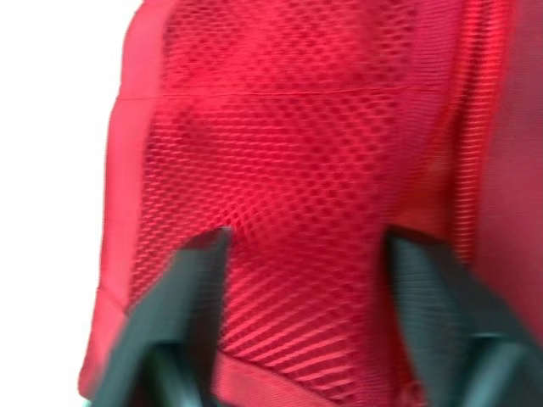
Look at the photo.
Of the spot at 278,28 and the spot at 412,25, which one is farther from the camera? Answer in a sentence. I think the spot at 278,28.
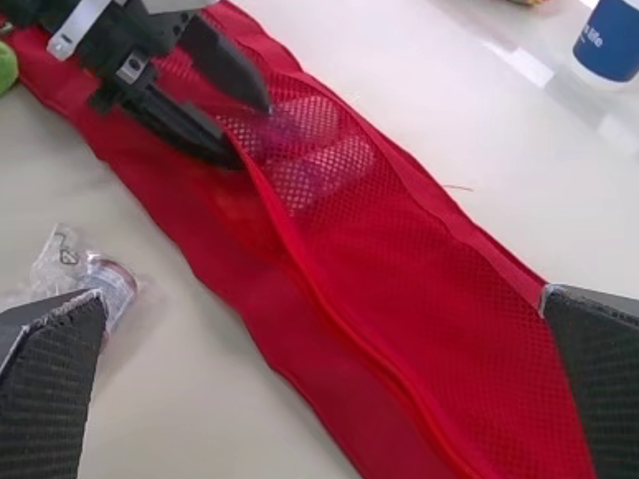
Of the spot at 136,217 and the spot at 542,23, which one is farther from the camera? Answer in a sentence. I think the spot at 542,23.
